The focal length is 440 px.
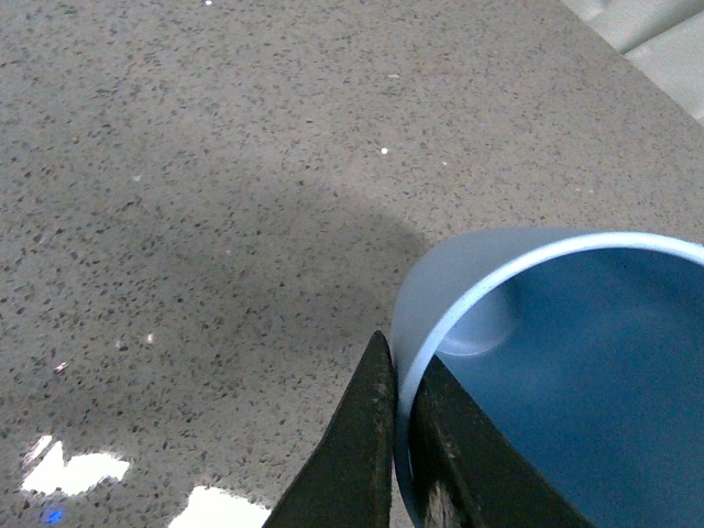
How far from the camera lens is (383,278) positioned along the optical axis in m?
0.224

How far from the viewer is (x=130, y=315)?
17.4 centimetres

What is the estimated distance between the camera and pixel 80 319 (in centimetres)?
16.7

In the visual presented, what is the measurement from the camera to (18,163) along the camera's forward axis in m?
0.168

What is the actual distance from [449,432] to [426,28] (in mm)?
269

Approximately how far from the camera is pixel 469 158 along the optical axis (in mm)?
263

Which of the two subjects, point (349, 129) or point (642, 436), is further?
point (349, 129)

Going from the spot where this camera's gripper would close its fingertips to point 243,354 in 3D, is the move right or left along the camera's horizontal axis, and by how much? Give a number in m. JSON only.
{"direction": "left", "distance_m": 0.057}

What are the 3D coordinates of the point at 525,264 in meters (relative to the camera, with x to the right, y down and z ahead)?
(0.028, -0.001, 0.072)

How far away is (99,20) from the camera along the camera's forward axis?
0.628 ft

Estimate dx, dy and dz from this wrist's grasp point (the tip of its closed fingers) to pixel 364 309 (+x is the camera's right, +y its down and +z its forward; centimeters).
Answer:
(-0.4, 0.1, 11.4)

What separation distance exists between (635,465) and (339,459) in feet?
0.303

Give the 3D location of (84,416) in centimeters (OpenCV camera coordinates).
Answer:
(-9.9, 5.4, 16.2)

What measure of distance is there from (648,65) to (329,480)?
426mm

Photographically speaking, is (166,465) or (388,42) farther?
(388,42)

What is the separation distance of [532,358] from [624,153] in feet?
0.823

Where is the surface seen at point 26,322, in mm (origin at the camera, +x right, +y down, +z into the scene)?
(-119, 19, 160)

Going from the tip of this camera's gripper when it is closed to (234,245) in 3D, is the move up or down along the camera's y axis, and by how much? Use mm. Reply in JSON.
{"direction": "up", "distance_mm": 29}

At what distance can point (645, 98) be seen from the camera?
35.2cm

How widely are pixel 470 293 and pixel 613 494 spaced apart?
0.082 meters

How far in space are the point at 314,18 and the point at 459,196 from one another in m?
0.127

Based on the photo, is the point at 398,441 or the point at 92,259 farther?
the point at 92,259

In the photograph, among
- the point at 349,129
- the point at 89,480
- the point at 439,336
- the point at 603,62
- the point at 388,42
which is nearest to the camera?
the point at 439,336

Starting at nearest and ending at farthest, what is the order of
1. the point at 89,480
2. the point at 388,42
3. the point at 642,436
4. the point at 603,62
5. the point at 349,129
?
the point at 642,436 < the point at 89,480 < the point at 349,129 < the point at 388,42 < the point at 603,62

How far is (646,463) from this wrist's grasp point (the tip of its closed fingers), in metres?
0.072

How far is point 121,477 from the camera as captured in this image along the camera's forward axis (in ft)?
0.535

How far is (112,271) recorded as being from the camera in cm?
17.4
